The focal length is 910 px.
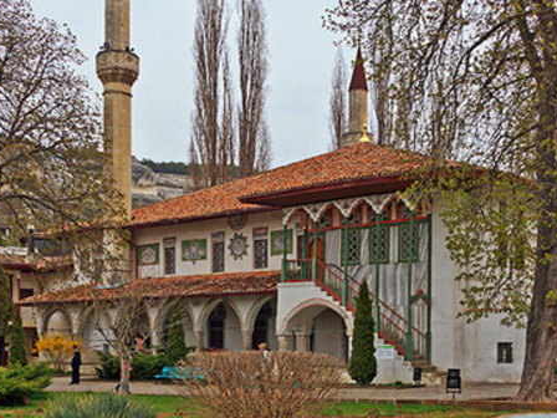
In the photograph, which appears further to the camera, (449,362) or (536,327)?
(449,362)

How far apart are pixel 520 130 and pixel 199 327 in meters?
14.1

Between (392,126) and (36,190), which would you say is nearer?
(392,126)

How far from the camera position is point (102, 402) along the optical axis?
8544 mm

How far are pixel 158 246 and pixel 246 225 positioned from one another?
4323mm

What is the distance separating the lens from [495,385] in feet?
67.1

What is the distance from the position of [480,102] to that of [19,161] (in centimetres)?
899

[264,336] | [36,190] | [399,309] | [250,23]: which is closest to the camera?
[36,190]

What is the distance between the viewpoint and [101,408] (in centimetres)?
835

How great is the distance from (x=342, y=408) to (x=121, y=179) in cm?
1869

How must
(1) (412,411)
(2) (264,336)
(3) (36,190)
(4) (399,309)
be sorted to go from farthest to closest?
1. (2) (264,336)
2. (4) (399,309)
3. (3) (36,190)
4. (1) (412,411)

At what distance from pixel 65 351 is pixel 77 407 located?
73.8 ft

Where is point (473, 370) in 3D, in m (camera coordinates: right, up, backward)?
(4.48, -3.71, -20.95)

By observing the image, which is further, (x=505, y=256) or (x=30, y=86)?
(x=30, y=86)

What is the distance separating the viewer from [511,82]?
14823 mm

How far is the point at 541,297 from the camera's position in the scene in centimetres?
1468

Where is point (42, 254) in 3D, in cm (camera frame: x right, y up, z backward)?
(-474, -91, -1825)

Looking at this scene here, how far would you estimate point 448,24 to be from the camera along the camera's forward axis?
1494 cm

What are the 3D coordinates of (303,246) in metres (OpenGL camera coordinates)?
(0.68, -1.01, -24.21)

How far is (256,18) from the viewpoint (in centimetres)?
3596

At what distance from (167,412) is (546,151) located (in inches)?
280

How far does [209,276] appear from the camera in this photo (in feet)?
90.1

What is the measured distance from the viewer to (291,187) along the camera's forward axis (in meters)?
22.6
